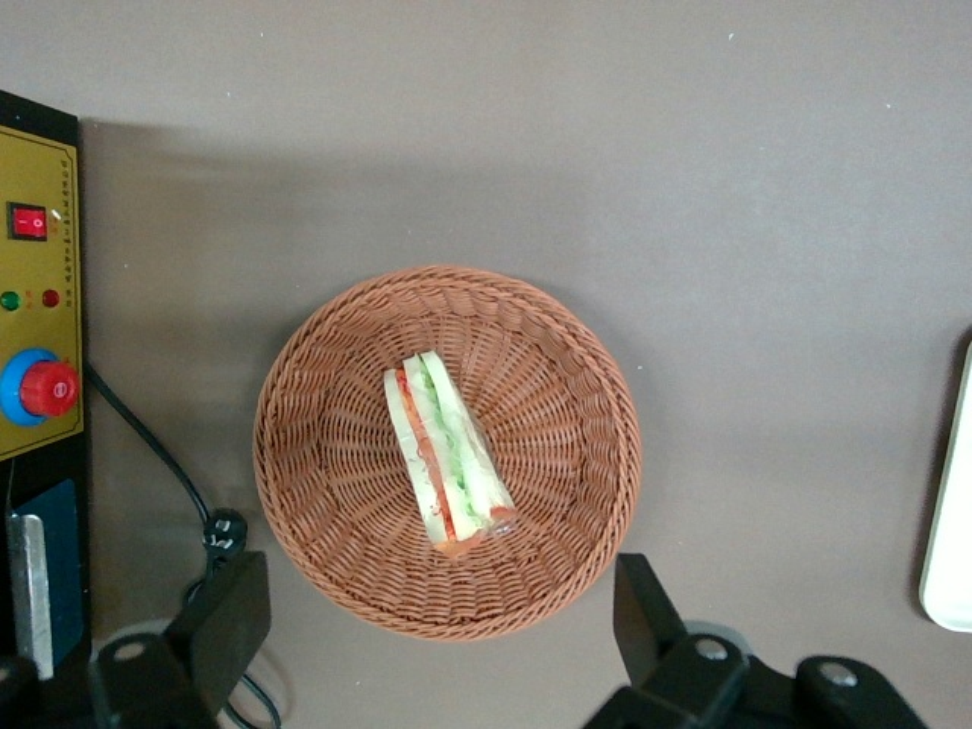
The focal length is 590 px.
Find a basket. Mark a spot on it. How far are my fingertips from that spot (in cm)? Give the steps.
Where the fingertips would meet: pixel (446, 561), depth ≈ 16.3 cm
Basket: pixel (544, 388), depth ≈ 46.8 cm
Forward = object depth - fingertip depth = 46.8 - 16.3 = 30.5 cm
Right of the fingertips ≈ 5.5 cm
Down from the fingertips ≈ -4.0 cm
Straight-line distance = sqrt(forward^2 + right^2 + down^2) = sqrt(30.5^2 + 5.5^2 + (-4.0)^2) = 31.2 cm
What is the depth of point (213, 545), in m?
0.487
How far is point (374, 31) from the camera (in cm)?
44.6
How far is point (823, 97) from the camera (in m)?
0.435
